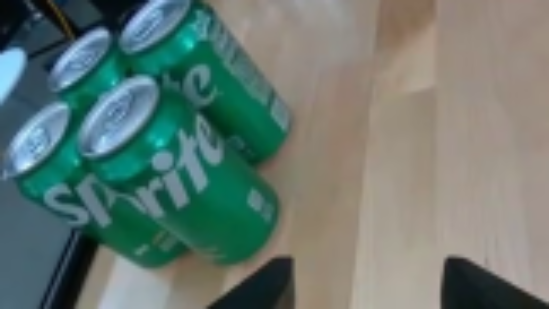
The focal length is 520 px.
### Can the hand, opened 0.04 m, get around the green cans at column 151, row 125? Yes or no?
no

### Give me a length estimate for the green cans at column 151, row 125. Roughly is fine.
about 0.13 m

